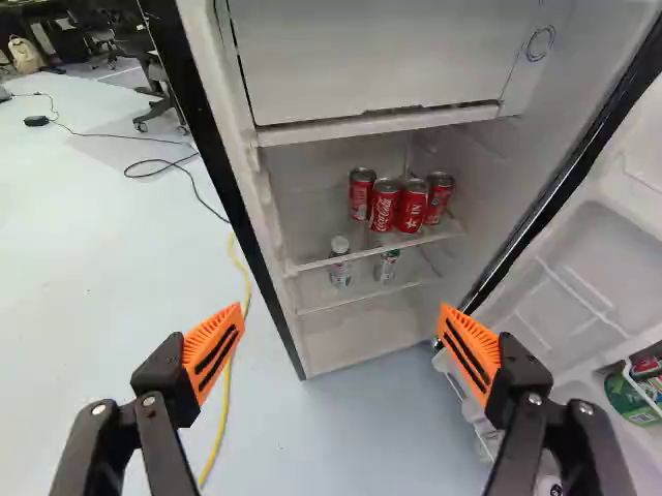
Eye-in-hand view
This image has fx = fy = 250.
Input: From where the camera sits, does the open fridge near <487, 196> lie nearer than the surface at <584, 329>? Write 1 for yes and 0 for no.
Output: 0
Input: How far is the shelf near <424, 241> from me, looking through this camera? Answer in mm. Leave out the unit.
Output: 524
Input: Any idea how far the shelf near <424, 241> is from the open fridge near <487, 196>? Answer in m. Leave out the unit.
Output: 0.141
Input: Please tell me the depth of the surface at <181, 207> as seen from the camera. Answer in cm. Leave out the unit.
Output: 119.5
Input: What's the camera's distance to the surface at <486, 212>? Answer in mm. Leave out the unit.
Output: 475
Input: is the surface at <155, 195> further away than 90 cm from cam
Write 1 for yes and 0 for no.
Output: 1
